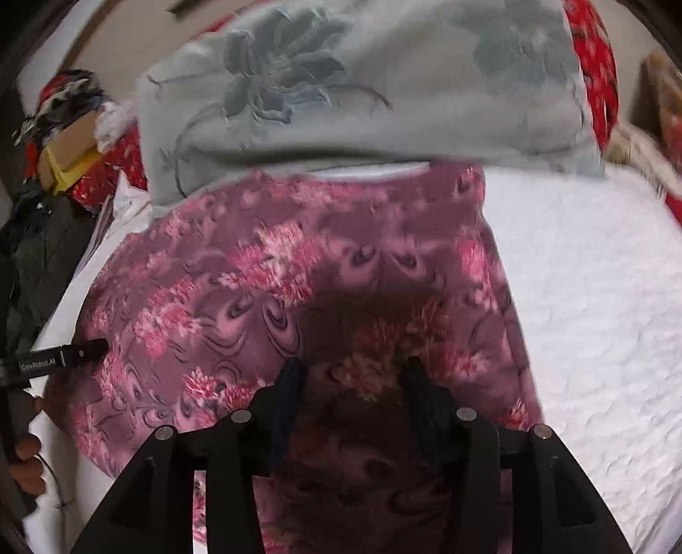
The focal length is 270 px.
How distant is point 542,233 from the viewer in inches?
6.00

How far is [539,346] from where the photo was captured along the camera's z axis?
10.7cm

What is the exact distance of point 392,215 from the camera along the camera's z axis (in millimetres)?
168

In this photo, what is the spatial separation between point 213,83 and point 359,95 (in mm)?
181

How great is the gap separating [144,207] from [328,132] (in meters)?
0.470

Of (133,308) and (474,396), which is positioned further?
(133,308)

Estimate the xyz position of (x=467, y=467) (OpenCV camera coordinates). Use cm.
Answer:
(3.1, 4.7, 5.0)

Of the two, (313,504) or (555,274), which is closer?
(313,504)

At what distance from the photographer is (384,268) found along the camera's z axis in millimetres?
144

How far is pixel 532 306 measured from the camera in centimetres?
12.2

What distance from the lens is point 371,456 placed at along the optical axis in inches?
3.55

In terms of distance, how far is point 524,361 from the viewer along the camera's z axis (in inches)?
3.95

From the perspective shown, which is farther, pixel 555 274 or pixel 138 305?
pixel 138 305

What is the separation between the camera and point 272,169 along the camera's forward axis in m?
0.285

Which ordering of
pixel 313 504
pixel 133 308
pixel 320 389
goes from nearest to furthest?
pixel 313 504 → pixel 320 389 → pixel 133 308

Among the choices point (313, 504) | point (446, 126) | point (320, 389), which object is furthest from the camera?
point (446, 126)

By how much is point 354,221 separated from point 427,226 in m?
0.048

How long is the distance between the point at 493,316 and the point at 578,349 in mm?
56

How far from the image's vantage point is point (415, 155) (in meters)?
0.239

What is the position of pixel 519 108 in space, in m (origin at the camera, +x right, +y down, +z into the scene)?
(0.170, -0.167, 0.181)

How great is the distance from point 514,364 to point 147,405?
8.11 inches

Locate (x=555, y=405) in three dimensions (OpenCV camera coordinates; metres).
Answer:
(0.100, 0.058, 0.085)

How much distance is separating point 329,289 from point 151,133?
36.1cm
